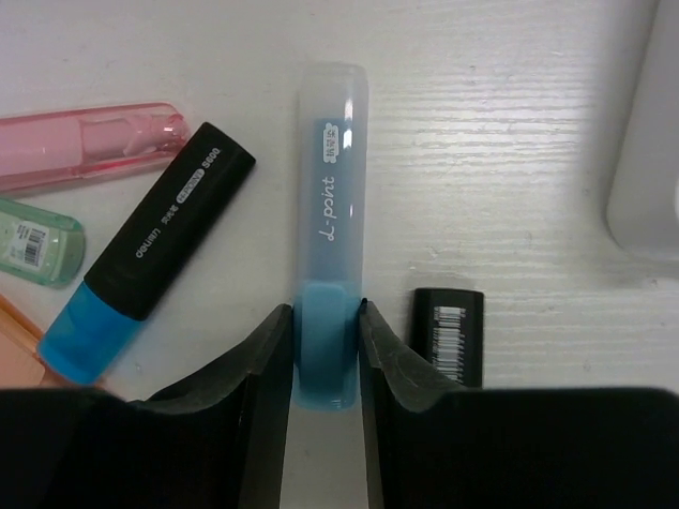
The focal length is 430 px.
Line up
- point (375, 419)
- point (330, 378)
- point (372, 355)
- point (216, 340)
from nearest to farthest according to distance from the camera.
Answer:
1. point (375, 419)
2. point (372, 355)
3. point (330, 378)
4. point (216, 340)

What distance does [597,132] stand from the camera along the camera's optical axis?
146 mm

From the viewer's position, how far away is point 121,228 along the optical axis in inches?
5.96

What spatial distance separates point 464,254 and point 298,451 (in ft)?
0.314

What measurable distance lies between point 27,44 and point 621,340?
0.250m

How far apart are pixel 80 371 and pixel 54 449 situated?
0.143m

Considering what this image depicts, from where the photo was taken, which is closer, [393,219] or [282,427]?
[282,427]

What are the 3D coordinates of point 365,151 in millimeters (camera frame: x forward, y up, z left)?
(152, 37, -9)

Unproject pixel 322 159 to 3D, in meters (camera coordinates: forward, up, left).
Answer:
(0.144, 0.032, 0.006)

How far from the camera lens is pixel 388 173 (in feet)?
0.502

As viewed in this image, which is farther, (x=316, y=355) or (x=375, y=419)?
(x=316, y=355)

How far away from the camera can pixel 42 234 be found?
0.502 ft

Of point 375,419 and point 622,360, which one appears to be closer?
point 375,419

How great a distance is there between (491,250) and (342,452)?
0.092 metres

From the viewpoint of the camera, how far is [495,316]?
5.92 inches

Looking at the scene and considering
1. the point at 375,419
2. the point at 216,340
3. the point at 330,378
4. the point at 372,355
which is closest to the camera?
the point at 375,419

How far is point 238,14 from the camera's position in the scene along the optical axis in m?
0.158

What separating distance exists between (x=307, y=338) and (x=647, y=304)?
11.9 cm

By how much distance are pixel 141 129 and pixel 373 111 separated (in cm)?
8.5

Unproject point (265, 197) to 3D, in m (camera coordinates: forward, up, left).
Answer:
(0.158, 0.021, 0.028)

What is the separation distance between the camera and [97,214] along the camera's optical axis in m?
0.164

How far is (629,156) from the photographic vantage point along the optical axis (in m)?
0.137

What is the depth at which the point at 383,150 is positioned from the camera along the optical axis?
153 mm
